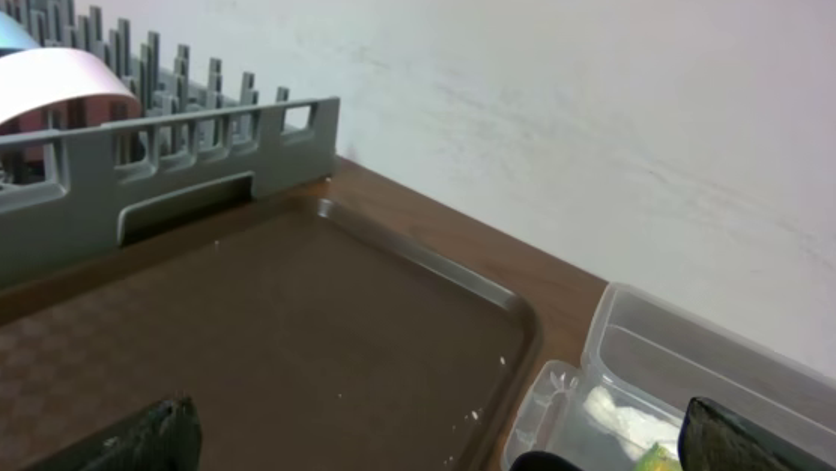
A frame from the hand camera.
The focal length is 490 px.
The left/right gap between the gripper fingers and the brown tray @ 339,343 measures 7.2 centimeters left.
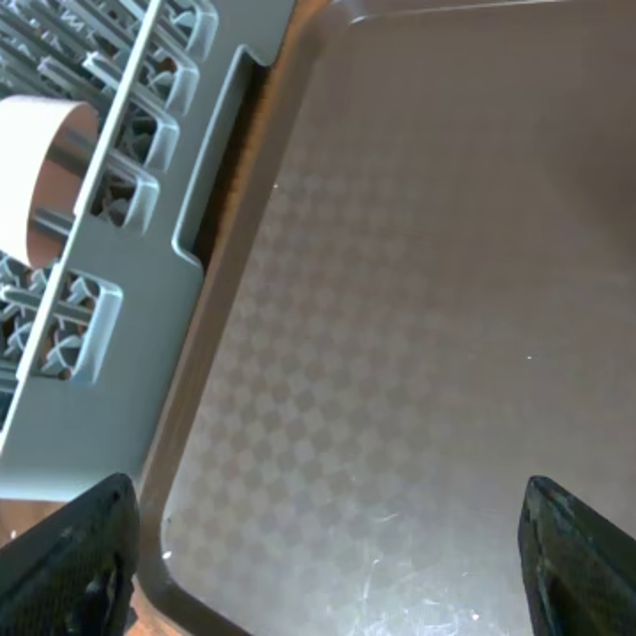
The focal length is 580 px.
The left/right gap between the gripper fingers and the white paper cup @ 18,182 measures 18.2 centimeters left.
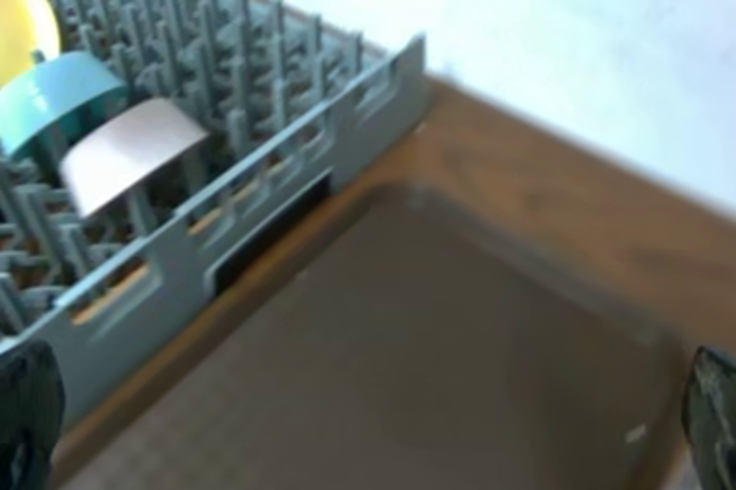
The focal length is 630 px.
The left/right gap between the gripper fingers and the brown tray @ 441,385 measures 5.3 centimeters right.
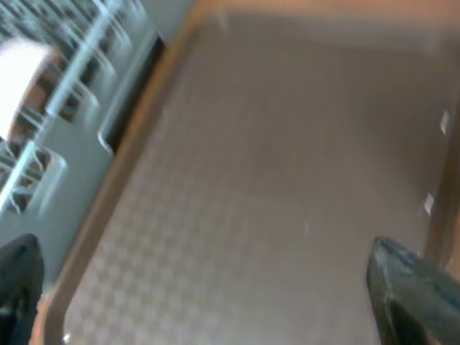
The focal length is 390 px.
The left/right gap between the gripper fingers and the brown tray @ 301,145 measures 9.1 centimeters right.
